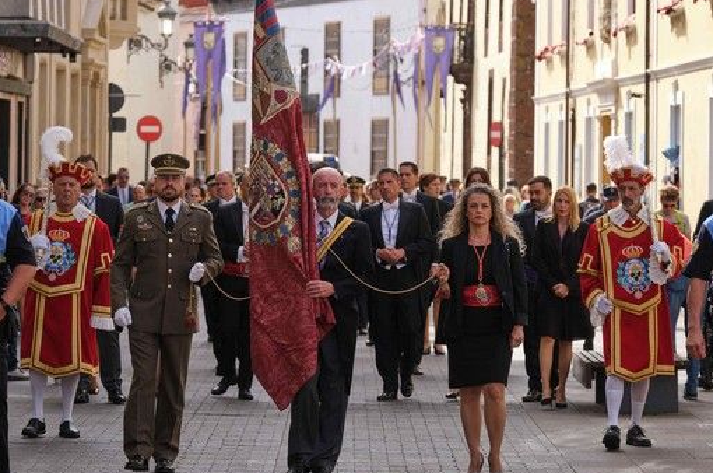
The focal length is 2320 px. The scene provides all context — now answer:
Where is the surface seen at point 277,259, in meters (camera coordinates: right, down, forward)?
(-0.45, 0.13, 13.21)

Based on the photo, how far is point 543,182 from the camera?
18.8m

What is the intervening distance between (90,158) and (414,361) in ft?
12.0

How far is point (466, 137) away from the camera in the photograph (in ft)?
209

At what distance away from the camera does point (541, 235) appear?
18156 millimetres

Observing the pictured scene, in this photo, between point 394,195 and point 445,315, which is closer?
point 445,315

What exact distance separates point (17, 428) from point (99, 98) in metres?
32.3

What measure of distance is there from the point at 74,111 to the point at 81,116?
88 cm

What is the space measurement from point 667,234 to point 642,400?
1.14 m

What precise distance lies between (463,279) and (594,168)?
2707 centimetres

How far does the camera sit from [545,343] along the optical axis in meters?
18.0

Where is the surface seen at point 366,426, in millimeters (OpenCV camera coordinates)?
(75, 1350, 16521)

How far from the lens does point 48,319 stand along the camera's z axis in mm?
15654

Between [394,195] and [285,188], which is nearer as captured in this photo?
[285,188]

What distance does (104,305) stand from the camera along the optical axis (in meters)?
15.0

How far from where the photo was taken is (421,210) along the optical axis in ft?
63.9

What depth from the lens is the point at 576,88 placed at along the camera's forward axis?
42533 millimetres

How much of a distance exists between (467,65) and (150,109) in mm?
10031

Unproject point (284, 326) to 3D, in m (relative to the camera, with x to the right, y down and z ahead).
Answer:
(-0.41, 0.52, 13.25)

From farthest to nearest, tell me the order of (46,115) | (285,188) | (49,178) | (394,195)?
(46,115), (394,195), (49,178), (285,188)

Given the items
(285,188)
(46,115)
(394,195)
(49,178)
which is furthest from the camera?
(46,115)

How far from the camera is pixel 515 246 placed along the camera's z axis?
1393 cm

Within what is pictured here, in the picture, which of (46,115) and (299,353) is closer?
(299,353)
